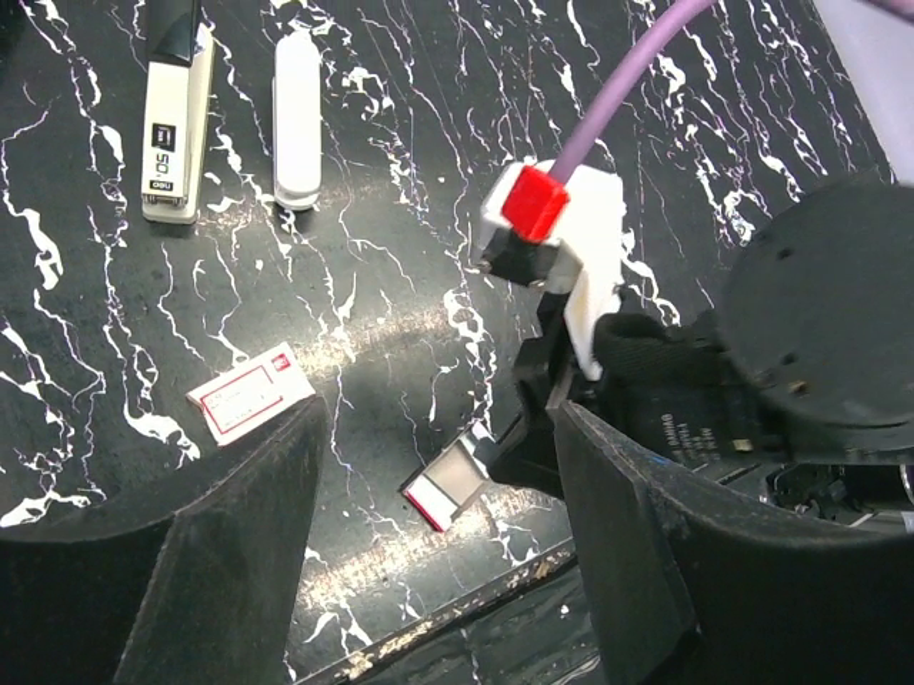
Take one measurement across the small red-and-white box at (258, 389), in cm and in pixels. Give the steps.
True size ≈ 6.5 cm
Edges: (205, 420), (299, 366)
Size in the image = √((299 - 205)² + (420 - 366)²) = 108 px
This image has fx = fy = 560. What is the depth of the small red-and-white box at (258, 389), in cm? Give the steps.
Distance = focal length × true size / size in the image = 560 × 6.5 / 108 = 33.7 cm
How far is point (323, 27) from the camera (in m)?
0.431
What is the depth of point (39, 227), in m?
0.339
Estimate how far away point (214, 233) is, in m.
0.373
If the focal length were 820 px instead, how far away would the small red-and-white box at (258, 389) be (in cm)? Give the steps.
Distance = focal length × true size / size in the image = 820 × 6.5 / 108 = 49.4 cm
